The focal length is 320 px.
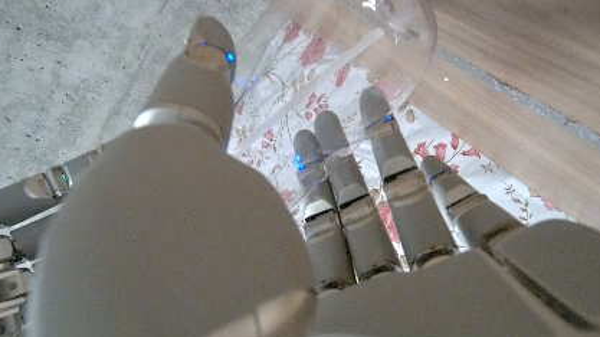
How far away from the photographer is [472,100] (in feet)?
0.941

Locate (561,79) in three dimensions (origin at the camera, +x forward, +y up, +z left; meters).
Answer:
(0.161, 0.041, -0.134)

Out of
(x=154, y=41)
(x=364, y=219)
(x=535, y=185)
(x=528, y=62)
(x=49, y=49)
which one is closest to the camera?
(x=364, y=219)

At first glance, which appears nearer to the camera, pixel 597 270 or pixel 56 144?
pixel 597 270

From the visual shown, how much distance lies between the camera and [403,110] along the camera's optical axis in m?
0.543

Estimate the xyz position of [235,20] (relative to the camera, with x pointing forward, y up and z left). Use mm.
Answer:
(788, 313, 148)

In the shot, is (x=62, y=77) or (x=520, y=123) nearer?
(x=520, y=123)

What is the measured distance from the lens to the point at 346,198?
129mm

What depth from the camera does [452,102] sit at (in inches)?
13.53

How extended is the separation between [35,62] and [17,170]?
224mm

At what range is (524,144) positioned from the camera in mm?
282

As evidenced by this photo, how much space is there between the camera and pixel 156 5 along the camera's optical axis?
2.214ft

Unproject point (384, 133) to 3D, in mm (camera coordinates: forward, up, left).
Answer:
(140, 14, -38)

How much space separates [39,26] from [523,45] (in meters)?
0.723

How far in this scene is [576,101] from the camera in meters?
0.167

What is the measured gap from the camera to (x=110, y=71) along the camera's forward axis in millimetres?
693

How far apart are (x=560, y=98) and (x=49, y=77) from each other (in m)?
0.778

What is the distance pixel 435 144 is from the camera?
1.634 ft

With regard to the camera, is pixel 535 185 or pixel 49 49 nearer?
pixel 535 185

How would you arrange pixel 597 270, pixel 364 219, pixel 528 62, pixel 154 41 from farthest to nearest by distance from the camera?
pixel 154 41
pixel 528 62
pixel 364 219
pixel 597 270

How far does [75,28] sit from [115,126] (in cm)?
20.1

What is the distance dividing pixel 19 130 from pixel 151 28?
1.031 feet

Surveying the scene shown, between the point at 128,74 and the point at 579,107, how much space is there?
0.762 meters
